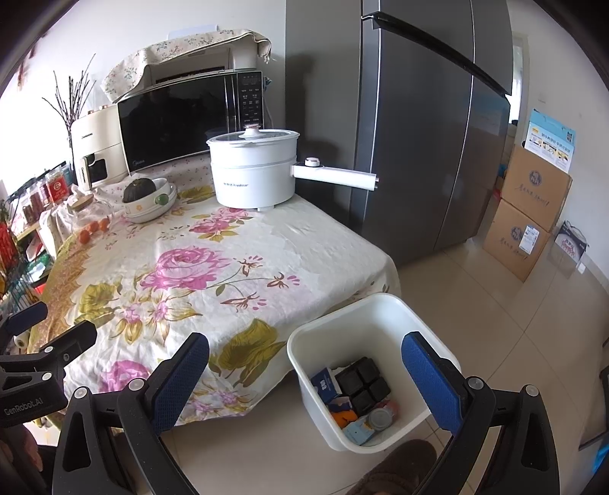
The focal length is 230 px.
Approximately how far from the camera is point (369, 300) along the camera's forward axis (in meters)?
0.40

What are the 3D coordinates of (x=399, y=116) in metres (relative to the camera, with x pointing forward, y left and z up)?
(0.442, -0.222, 0.361)

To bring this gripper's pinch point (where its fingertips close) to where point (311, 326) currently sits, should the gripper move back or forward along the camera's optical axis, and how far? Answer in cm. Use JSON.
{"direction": "forward", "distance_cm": 22.8}

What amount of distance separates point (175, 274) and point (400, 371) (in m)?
0.48

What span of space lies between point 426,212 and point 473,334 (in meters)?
0.45

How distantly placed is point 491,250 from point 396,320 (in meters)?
0.98

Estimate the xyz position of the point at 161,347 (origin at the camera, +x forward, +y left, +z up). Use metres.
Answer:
(0.260, 0.196, -0.108)

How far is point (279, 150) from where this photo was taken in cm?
47.5

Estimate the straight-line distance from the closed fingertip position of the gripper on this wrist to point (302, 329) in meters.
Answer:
0.23

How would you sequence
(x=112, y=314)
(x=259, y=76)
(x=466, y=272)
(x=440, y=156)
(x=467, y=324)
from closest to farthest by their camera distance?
(x=112, y=314) → (x=259, y=76) → (x=440, y=156) → (x=467, y=324) → (x=466, y=272)

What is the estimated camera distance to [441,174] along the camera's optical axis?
622mm

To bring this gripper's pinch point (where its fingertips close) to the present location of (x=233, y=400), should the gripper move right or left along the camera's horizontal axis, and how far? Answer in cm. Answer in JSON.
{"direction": "left", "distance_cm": 12.1}

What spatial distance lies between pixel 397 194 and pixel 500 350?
2.076 feet

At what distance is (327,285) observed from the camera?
35.8 cm

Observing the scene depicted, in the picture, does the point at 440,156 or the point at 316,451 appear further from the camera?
the point at 440,156

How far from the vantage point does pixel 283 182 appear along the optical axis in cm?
53.5

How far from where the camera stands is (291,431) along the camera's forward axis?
17.14 inches

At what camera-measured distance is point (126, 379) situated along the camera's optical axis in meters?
0.23

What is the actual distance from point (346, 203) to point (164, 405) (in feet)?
2.18

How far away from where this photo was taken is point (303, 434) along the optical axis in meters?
0.43

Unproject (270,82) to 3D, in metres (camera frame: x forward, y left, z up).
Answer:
(0.734, 0.148, 0.763)

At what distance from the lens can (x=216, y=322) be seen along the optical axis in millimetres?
296

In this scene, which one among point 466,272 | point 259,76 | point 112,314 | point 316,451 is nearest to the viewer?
point 112,314

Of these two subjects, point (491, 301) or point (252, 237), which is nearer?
point (252, 237)

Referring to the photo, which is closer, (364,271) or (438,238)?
(364,271)

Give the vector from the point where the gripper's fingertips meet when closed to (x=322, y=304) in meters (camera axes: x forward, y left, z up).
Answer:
(0.214, -0.022, -0.018)

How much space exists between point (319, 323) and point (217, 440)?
0.38 m
